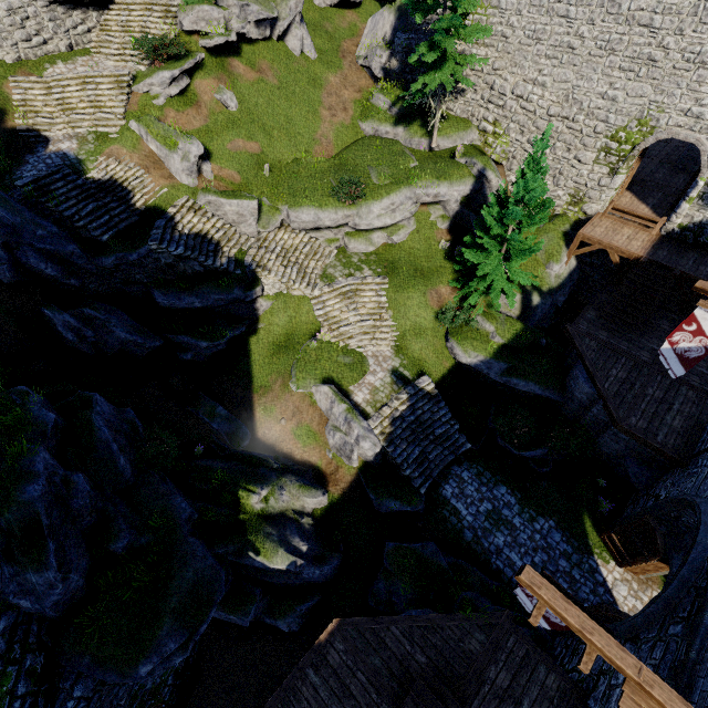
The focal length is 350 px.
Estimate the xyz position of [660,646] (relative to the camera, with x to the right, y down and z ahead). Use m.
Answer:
(7.39, 7.05, 8.52)

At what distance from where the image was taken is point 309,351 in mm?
18203

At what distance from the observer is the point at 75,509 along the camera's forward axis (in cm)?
1034

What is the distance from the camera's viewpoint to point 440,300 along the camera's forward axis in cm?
1911

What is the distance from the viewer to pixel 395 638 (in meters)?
10.6

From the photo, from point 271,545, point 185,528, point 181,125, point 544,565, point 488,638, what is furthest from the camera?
point 181,125

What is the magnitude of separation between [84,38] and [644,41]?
28.0m

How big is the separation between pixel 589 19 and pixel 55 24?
26.3 m

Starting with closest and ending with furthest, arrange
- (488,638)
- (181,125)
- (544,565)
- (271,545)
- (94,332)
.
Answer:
(488,638)
(271,545)
(544,565)
(94,332)
(181,125)

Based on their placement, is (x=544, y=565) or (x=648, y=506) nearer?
(x=648, y=506)

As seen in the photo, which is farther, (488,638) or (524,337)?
(524,337)

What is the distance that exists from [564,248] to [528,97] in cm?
818

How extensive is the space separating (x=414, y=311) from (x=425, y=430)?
20.3ft

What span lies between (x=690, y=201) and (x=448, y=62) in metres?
13.4

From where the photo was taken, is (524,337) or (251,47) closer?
(524,337)

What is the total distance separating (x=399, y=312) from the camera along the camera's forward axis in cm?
1880

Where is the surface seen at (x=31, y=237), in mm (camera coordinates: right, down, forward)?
(-13130, -4752, 14414)

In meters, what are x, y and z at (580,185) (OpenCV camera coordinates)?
(12.51, -9.33, 19.58)

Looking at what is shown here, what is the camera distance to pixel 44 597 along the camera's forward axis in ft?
29.8

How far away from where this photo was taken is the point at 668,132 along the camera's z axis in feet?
52.7

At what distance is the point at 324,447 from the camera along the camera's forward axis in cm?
1719

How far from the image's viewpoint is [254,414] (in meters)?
18.0

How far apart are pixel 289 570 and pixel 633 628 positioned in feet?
35.1
